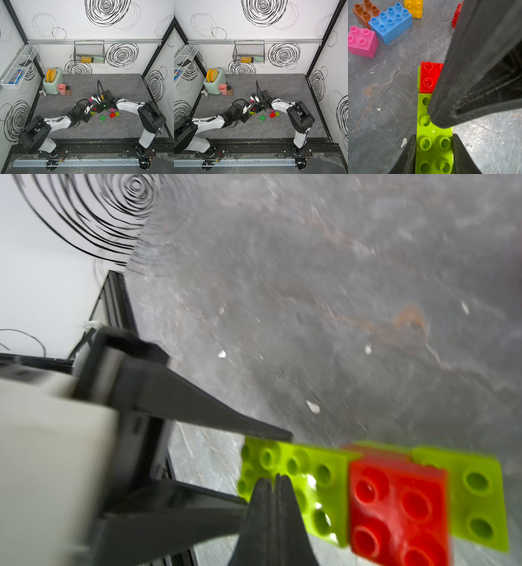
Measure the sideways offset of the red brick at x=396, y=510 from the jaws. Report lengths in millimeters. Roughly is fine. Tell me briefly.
Roughly 43 mm right.
